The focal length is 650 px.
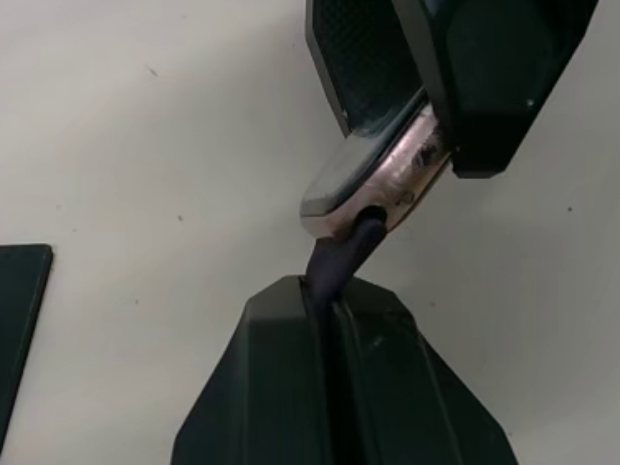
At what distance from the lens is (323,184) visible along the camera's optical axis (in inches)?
3.73

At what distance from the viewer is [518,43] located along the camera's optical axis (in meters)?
0.078

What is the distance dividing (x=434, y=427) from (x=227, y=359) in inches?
0.97

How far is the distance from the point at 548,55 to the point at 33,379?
16.3 cm

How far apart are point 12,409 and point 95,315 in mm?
36

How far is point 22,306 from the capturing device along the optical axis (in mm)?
193

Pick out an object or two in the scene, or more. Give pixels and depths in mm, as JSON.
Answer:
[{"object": "dark purple strap", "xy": [341, 252], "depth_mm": 87}]

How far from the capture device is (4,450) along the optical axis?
17.5 centimetres

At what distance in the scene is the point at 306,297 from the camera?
84 millimetres

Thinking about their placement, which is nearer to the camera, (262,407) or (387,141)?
(262,407)

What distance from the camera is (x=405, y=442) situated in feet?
0.207

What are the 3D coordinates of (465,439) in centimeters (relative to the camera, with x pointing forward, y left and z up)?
(6.6, -1.5, -2.1)

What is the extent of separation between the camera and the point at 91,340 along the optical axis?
0.181 meters

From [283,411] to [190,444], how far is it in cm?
1.0

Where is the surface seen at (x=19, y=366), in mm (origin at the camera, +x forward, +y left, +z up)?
(185, 86, -40)

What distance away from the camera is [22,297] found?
0.639 feet
